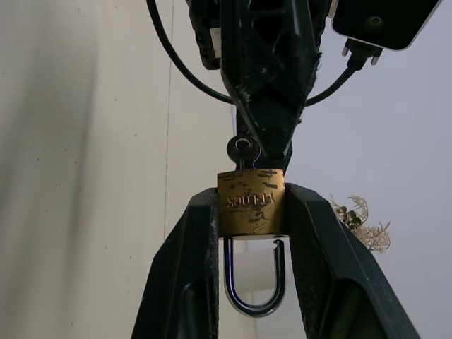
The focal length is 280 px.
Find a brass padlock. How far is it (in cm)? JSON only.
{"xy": [250, 193], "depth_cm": 9.2}
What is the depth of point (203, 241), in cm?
6.7
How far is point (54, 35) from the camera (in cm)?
19.9
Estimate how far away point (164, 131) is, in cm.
34.1
